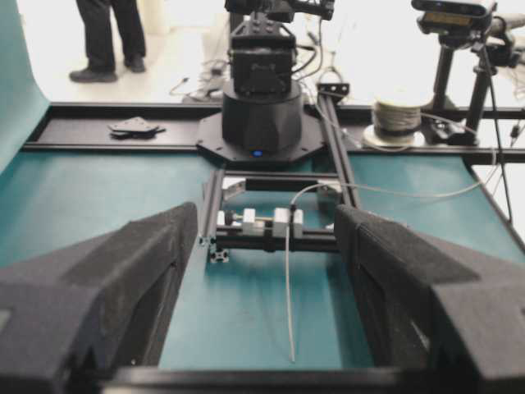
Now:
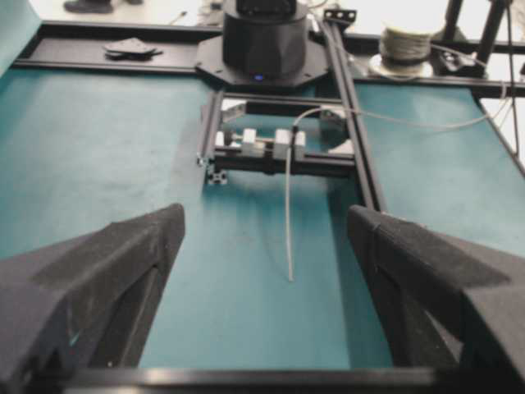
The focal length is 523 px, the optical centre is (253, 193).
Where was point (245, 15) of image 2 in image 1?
[243, 95]
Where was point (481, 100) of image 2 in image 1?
[473, 167]
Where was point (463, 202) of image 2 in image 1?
hidden
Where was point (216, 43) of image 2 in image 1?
[216, 120]
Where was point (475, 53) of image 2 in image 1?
[464, 120]
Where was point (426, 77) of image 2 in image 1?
[419, 146]
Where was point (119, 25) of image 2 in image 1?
[124, 104]
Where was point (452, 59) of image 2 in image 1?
[443, 127]
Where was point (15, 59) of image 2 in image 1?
[24, 143]
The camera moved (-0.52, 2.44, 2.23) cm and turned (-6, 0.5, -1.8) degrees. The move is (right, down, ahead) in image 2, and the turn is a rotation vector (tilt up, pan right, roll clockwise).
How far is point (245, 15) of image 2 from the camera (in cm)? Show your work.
Same point in image 1: (243, 95)
Lens distortion: small
Corrected for the turn = (243, 95) rotated by (6, -0.5, 1.8) degrees = (242, 37)
Parallax in y = 37 - 15 = 22 px
Pixels from centre = 37 - 193 = -156 px
Depth = (focal length × move down - pixels from centre × move ahead) / parallax = (523 × 2.44 - (-156) × 2.23) / 22 = (1276.12 - (-347.88)) / 22 = 1624 / 22 = 73.8 cm
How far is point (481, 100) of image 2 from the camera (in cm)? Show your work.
Same point in image 1: (473, 167)
Lens distortion: small
Corrected for the turn = (473, 167) rotated by (6, -0.5, 1.8) degrees = (471, 119)
Parallax in y = 119 - 100 = 19 px
Pixels from centre = 119 - 193 = -74 px
Depth = (focal length × move down - pixels from centre × move ahead) / parallax = (523 × 2.44 - (-74) × 2.23) / 19 = (1276.12 - (-165.02)) / 19 = 1441.14 / 19 = 75.8 cm
